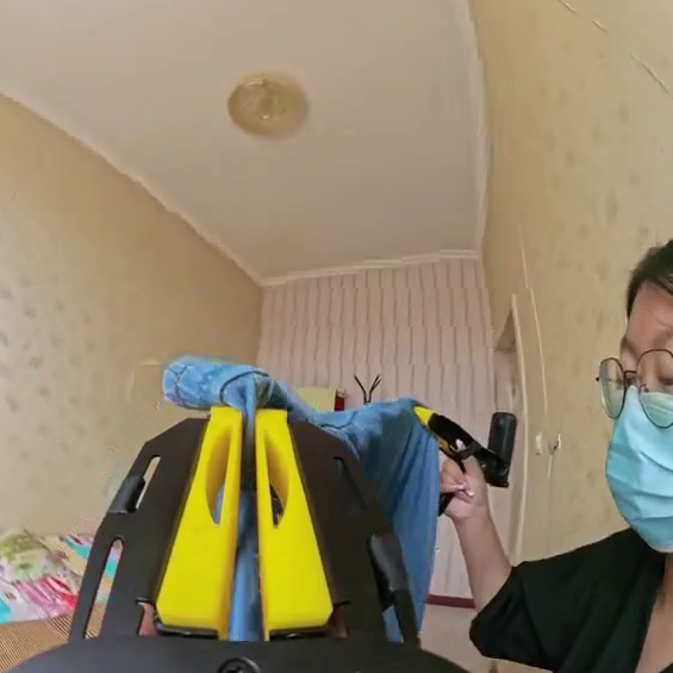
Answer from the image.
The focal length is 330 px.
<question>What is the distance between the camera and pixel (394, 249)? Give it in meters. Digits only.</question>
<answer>4.798</answer>
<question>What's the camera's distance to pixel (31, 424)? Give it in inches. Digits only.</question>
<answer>72.3</answer>
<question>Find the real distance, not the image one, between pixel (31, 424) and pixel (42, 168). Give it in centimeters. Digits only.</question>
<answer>236.0</answer>
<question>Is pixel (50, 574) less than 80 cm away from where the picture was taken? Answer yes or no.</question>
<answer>No</answer>
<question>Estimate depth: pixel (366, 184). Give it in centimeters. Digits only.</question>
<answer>364.7</answer>
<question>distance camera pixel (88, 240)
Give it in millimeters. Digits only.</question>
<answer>2628</answer>
